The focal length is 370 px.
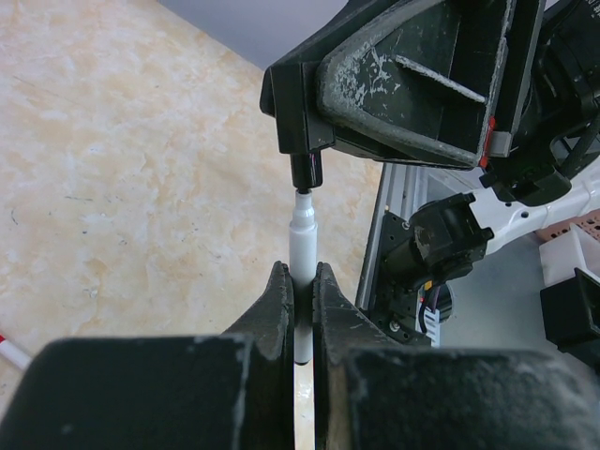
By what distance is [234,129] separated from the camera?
51.9cm

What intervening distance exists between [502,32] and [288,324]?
12.5 cm

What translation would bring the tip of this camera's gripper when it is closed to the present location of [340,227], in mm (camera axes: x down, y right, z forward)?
(-17, 50, 373)

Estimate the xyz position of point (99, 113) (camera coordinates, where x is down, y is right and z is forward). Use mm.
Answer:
(-131, -241, 426)

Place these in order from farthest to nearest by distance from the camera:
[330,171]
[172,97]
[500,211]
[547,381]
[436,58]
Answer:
[330,171] → [172,97] → [500,211] → [436,58] → [547,381]

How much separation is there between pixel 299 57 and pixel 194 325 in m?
0.321

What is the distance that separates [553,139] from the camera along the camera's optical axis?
0.233 meters

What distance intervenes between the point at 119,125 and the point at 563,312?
722 millimetres

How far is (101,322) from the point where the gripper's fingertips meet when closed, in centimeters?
26.0

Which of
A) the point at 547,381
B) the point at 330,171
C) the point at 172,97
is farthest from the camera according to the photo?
the point at 330,171

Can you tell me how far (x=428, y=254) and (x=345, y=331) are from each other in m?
0.361

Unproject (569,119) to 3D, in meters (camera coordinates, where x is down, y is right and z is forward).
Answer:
(-0.066, 0.164, 0.225)

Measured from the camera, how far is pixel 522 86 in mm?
144

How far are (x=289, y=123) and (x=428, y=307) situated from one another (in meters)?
0.485

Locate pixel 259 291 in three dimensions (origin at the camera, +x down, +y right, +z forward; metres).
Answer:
(0.074, -0.051, 0.412)

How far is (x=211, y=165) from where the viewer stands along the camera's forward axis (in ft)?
1.533

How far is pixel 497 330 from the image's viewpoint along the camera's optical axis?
56.6 cm

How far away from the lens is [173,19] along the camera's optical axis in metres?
0.574

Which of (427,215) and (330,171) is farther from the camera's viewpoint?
(330,171)

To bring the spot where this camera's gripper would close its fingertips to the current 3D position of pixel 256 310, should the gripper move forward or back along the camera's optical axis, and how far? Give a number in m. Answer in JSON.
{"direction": "back", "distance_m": 0.054}

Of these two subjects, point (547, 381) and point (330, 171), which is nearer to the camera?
point (547, 381)

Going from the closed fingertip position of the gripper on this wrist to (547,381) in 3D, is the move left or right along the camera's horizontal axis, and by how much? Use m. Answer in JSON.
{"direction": "right", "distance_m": 0.020}

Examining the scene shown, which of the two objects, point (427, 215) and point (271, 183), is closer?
point (427, 215)

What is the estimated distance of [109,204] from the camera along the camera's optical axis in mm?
378

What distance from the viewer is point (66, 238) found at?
1.123 feet

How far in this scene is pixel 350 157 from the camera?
0.613 metres

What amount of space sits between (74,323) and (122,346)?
34.0 centimetres
